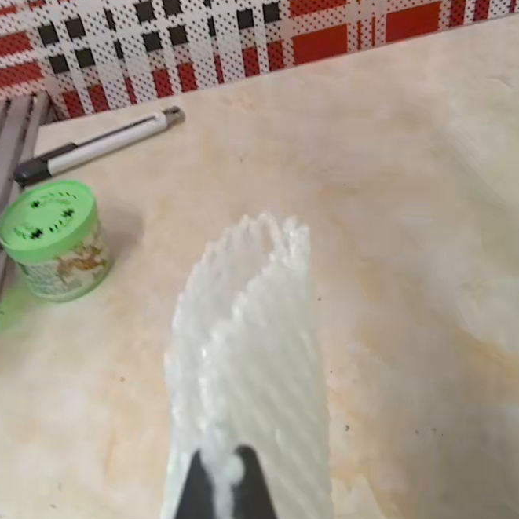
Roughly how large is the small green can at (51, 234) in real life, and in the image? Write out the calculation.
Actual span ≈ 7.9 cm
Edges: (35, 187), (73, 298)
Apparent span = √((73 - 35)² + (298 - 187)²) = 117 px
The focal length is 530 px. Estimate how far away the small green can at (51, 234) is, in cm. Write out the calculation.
Distance = focal length · actual span / apparent span = 530 · 7.9 / 117 = 35.8 cm
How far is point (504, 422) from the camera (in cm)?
25.7
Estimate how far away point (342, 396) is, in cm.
28.2
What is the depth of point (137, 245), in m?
0.40
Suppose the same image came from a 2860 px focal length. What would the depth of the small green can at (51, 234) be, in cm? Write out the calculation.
Distance = focal length · actual span / apparent span = 2860 · 7.9 / 117 = 193.1 cm
